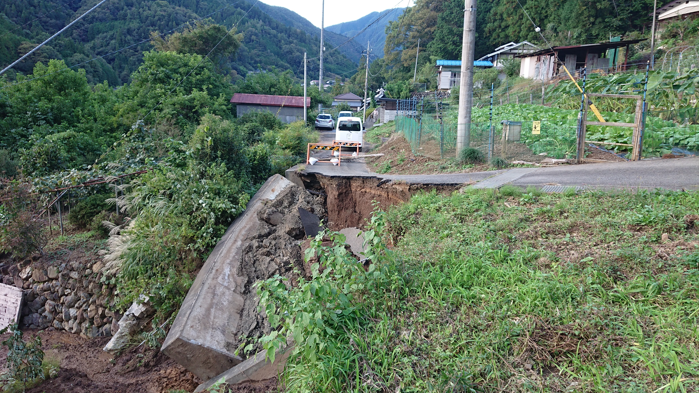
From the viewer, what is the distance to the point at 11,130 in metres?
18.1

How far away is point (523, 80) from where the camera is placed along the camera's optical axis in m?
33.6

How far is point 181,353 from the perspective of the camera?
18.5 ft

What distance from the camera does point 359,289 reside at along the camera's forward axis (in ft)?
14.8

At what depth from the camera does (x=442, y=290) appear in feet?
14.7

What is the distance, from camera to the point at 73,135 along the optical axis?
51.8ft

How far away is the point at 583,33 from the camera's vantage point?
1455 inches

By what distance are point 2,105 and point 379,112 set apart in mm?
35896

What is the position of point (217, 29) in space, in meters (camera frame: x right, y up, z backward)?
(-13.45, 16.94, -41.66)

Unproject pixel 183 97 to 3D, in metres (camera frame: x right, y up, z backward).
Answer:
(-10.05, 6.01, -24.82)

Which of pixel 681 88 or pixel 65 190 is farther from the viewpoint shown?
pixel 681 88

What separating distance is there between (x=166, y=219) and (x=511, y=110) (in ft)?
51.3

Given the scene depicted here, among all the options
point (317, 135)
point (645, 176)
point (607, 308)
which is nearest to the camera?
point (607, 308)

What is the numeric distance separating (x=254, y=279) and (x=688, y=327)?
19.8ft

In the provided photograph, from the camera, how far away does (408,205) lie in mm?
7783

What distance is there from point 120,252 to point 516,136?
1146 cm

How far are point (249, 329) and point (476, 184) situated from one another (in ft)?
17.2

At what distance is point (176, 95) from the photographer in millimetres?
25603

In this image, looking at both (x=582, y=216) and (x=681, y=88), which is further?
(x=681, y=88)

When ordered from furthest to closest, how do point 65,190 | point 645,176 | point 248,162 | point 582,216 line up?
point 248,162, point 65,190, point 645,176, point 582,216

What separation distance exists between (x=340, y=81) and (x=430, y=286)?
73.3 meters

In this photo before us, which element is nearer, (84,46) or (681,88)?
(681,88)

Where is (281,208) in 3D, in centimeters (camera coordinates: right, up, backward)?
(-159, -28, -960)
